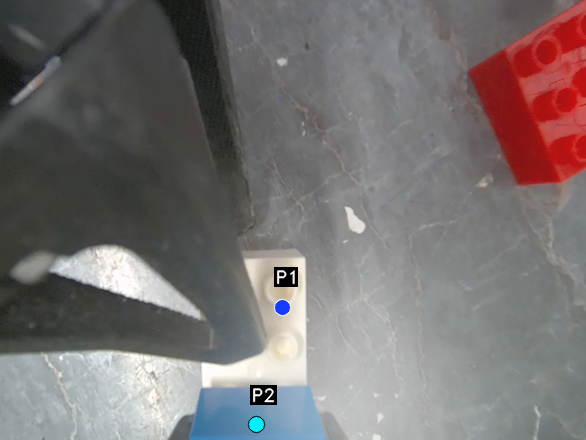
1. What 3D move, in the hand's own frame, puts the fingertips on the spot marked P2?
That's 0 mm to the left, 15 mm up and 9 mm back.
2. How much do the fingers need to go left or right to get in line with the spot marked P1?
7 mm to the right, roughly.
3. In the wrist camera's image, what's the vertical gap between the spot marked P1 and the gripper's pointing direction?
I'd say 30 mm up.
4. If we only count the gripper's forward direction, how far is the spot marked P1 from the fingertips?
Still 15 mm.
